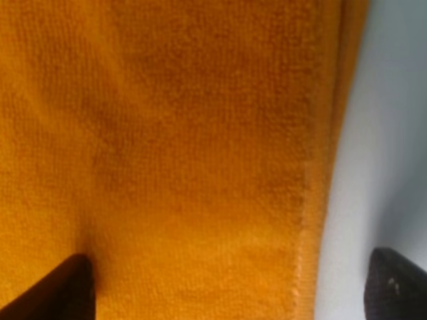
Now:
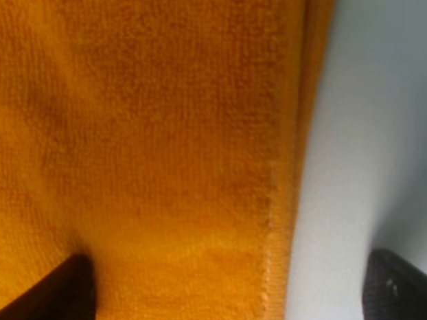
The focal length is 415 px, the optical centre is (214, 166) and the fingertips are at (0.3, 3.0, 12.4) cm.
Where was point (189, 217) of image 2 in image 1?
[227, 214]
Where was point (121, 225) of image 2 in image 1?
[163, 221]
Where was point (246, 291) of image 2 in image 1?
[278, 286]
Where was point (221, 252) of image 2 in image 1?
[255, 249]
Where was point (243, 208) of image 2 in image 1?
[278, 206]
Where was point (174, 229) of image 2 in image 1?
[213, 225]
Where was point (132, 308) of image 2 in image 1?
[168, 302]
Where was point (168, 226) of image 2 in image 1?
[207, 222]
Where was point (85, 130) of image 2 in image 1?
[133, 132]
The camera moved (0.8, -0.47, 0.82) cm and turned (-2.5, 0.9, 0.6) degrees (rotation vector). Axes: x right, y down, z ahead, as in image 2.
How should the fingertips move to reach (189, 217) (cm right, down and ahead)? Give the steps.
Same point in image 1: (227, 214)
Lens distortion: small
Corrected for the turn = (227, 214) rotated by (2.5, -0.9, -0.6) degrees = (221, 196)
Disparity in x = 221 - 189 = 32 px
Pixels from centre = 221 - 214 = 7 px
Depth = (focal length * move right - pixels from centre * move ahead) / disparity = (415 * 0.8 - 7 * 0.82) / 32 = (332 - 5.74) / 32 = 326.26 / 32 = 10.2 cm
Right of the camera = (x - centre x) * depth / focal length = (189 - 214) * 10.2 / 415 = -0.6 cm
Down from the camera = (y - centre y) * depth / focal length = (217 - 166) * 10.2 / 415 = 1.3 cm
From the fingertips = (right, down, depth) - fingertips = (-0.6, 1.3, 10.2) - (0.3, 3.0, 12.4) = (-0.9, -1.7, -2.2) cm
Between the fingers? no
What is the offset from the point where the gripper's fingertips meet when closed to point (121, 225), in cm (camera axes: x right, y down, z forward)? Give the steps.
Same point in image 1: (163, 221)
Lens distortion: small
Corrected for the turn = (163, 221) rotated by (2.5, -0.9, -0.6) degrees = (157, 203)
Disparity in x = 157 - 121 = 36 px
Pixels from centre = 157 - 214 = -57 px
Depth = (focal length * move right - pixels from centre * move ahead) / disparity = (415 * 0.8 - (-57) * 0.82) / 36 = (332 - (-46.74)) / 36 = 378.74 / 36 = 10.5 cm
Right of the camera = (x - centre x) * depth / focal length = (121 - 214) * 10.5 / 415 = -2.4 cm
Down from the camera = (y - centre y) * depth / focal length = (225 - 166) * 10.5 / 415 = 1.5 cm
From the fingertips = (right, down, depth) - fingertips = (-2.4, 1.5, 10.5) - (0.3, 3.0, 12.4) = (-2.7, -1.5, -1.9) cm
Between the fingers? no
